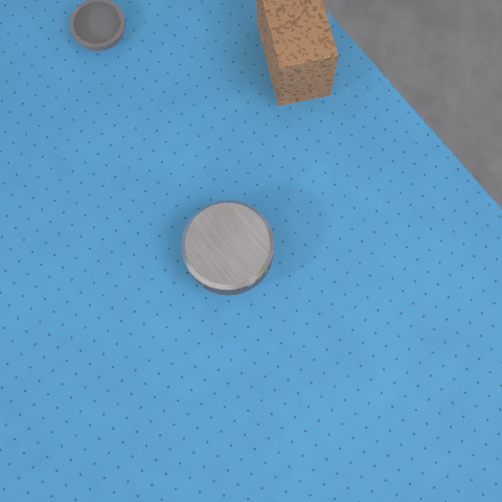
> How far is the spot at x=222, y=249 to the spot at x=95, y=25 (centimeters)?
28.4
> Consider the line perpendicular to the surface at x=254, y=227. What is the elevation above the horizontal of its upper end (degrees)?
90
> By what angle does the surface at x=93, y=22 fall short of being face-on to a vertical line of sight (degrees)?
0
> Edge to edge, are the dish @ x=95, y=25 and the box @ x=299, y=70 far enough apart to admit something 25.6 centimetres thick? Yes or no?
no
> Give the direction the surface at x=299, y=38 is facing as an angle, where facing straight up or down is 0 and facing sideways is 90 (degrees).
0
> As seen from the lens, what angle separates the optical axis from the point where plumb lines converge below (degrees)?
14
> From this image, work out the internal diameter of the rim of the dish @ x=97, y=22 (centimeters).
4.8
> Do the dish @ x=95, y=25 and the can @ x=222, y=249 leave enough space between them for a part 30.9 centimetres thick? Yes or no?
no
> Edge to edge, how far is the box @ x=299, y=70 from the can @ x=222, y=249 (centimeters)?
11.6
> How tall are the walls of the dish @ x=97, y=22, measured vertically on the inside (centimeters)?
1.0
